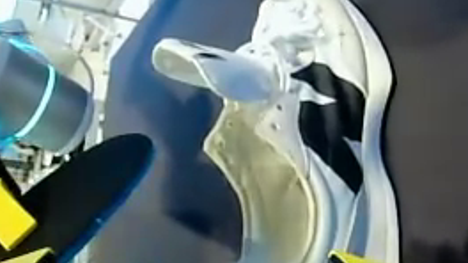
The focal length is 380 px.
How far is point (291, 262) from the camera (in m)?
0.214
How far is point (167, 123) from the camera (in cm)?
67.1
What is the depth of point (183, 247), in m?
0.531
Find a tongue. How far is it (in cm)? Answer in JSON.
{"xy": [238, 79], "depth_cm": 23.4}
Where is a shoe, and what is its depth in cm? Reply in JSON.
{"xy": [293, 141], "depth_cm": 22.9}
